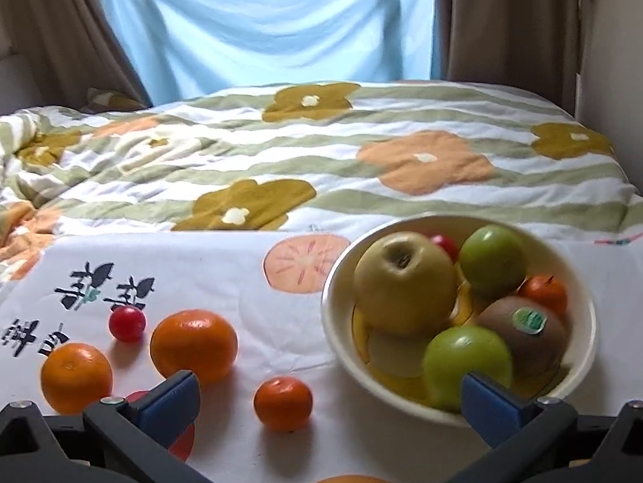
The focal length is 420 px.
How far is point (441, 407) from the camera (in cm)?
22.7
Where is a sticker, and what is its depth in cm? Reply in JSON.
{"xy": [525, 327], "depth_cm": 24.0}
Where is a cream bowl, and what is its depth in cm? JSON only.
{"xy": [582, 299], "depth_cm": 26.7}
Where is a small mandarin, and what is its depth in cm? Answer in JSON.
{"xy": [283, 403], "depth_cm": 24.2}
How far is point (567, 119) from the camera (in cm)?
98.9
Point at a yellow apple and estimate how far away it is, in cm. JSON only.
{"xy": [404, 283], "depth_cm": 26.1}
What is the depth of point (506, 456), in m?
0.07
